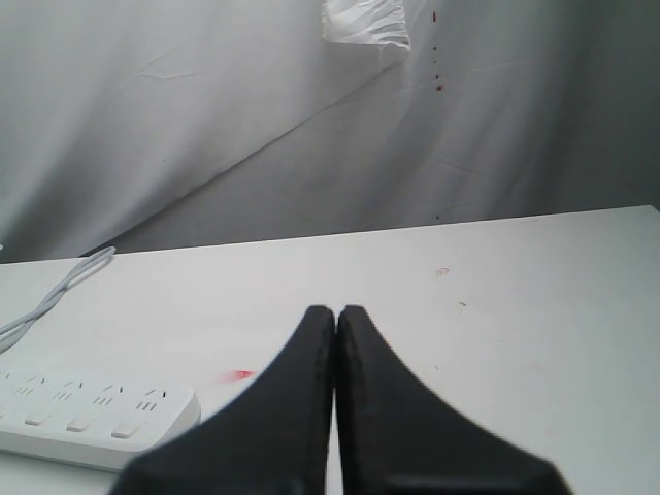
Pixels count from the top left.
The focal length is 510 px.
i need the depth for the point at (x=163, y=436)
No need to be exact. 14 inches
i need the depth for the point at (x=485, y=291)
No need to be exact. 21 inches
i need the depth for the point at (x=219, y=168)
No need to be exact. 38 inches
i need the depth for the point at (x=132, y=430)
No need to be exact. 15 inches
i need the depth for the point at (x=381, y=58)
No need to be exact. 35 inches
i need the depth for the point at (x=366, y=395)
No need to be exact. 3 inches
